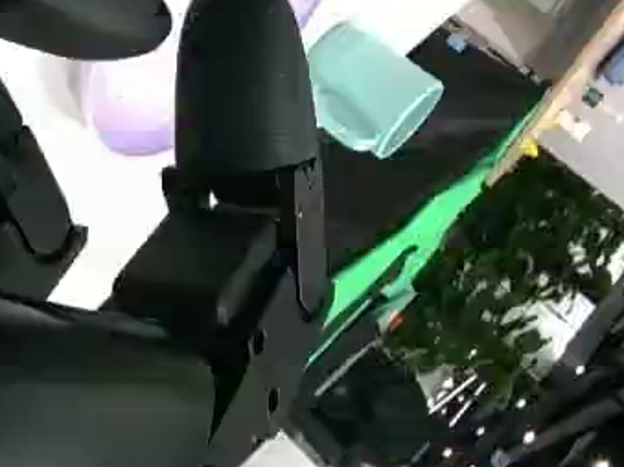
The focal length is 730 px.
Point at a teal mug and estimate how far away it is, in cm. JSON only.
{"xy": [372, 96], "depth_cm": 56.3}
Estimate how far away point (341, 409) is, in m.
3.691
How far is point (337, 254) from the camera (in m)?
1.028
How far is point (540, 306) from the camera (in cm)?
370.3
